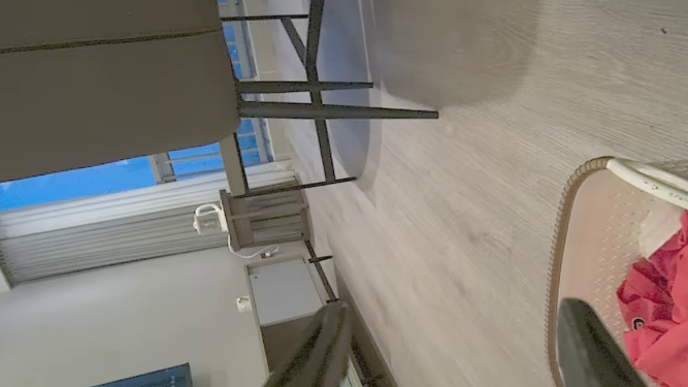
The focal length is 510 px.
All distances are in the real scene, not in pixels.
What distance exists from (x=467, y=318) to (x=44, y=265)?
3.58 m

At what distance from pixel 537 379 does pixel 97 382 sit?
102.69 inches

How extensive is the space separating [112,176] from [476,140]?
133.82 inches

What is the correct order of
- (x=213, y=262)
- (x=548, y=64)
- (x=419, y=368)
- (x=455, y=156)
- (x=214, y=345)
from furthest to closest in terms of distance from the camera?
(x=213, y=262), (x=214, y=345), (x=419, y=368), (x=455, y=156), (x=548, y=64)

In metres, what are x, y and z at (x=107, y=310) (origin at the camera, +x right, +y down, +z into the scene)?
(-1.440, 0.732, 3.434)

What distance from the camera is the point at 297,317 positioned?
8.207ft

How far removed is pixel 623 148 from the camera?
1.833 ft

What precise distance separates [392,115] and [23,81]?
2.084 feet

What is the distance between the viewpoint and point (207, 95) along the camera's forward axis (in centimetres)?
101.8

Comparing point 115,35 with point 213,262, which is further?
point 213,262

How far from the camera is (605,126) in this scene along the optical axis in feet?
1.92

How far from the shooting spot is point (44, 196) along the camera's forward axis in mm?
3861

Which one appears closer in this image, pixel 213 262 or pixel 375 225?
pixel 375 225

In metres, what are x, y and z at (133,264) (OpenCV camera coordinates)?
(-1.457, 0.512, 3.909)

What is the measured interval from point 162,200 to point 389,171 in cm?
258.8

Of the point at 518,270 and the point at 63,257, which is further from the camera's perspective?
the point at 63,257

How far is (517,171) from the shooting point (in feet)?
2.68

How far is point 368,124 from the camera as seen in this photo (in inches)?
67.44

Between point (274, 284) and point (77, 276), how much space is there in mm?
1859

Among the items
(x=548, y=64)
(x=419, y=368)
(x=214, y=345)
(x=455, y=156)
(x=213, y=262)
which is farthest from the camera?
(x=213, y=262)

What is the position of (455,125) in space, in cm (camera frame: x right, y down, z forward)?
(23.0, -14.2, 104.0)

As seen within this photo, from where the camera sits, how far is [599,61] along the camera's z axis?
0.58 meters

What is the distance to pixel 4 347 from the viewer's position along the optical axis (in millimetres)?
3267
